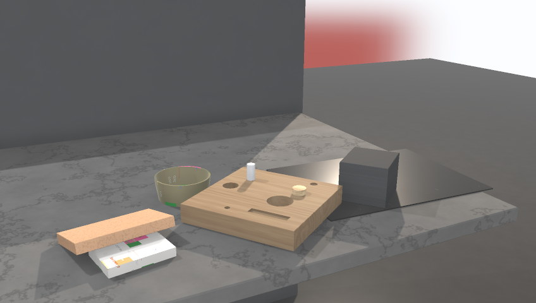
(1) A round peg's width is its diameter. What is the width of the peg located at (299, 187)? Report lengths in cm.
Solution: 2.4 centimetres
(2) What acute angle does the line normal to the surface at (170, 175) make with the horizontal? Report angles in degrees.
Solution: 7°
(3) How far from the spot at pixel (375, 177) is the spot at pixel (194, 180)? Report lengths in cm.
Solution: 33.4 centimetres
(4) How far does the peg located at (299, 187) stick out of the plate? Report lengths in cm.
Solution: 1.0 centimetres
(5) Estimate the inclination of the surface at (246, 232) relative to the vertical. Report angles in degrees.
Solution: 0°
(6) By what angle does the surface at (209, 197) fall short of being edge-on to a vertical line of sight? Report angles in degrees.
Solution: 90°
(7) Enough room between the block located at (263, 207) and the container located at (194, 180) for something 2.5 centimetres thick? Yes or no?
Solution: no
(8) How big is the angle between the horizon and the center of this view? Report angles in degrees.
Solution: 18°
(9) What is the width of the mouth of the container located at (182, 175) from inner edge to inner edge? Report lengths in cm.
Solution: 9.5 centimetres
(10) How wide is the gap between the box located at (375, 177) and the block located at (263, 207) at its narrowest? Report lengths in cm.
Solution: 0.5 centimetres
